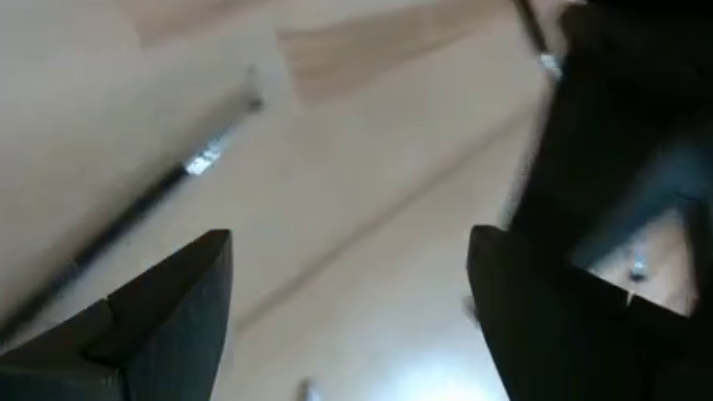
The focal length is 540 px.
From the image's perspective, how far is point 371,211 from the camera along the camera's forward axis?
0.763 ft

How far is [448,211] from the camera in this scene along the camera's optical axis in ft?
0.86

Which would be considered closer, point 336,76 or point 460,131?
point 336,76

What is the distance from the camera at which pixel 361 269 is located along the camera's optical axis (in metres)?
0.23

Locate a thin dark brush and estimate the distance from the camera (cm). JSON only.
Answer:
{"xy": [106, 243], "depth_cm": 16.3}

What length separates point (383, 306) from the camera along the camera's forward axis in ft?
0.80

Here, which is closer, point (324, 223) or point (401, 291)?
point (324, 223)

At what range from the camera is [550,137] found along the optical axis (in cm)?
13.4

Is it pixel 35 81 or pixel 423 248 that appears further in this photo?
pixel 423 248

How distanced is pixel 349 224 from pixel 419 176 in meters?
0.04

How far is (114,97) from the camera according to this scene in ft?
0.53

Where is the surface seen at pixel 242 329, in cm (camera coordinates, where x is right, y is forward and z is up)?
(-4.2, 19.9, -4.7)

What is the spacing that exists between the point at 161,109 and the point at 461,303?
176 mm

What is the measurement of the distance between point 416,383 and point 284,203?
11.5cm

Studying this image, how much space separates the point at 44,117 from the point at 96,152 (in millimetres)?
18

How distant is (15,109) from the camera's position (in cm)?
14.3

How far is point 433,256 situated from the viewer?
0.26 m

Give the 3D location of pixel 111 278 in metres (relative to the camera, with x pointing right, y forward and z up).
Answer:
(-0.077, 0.166, -0.024)
